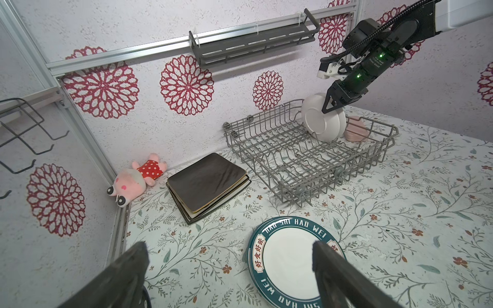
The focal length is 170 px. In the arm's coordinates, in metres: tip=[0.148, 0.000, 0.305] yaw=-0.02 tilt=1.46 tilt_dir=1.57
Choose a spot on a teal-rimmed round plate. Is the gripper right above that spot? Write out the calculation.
Teal-rimmed round plate: pixel (288, 263)
Going straight down, the gripper lands: below the image
Offset right in the image ≈ 0.074 m
Offset up in the image ≈ 0.130 m
Image right, in the arm's axes = (cos(yaw), sin(yaw)) = (cos(-0.02), sin(-0.02)) = (1.000, -0.020)
Image up, in the arm's axes = (-sin(yaw), cos(yaw)) = (0.020, 1.000)
Move = offset right × image right + offset up × image up = 0.074 × (1.000, -0.020) + 0.130 × (0.020, 1.000) = (0.077, 0.129) m
Goal = tip + move = (0.148, 0.000) + (0.077, 0.129) = (0.225, 0.129) m
Length of the move = √(0.077² + 0.129²) = 0.150 m
Lined up (within 0.02 m)? 0.150 ≥ 0.02, so no
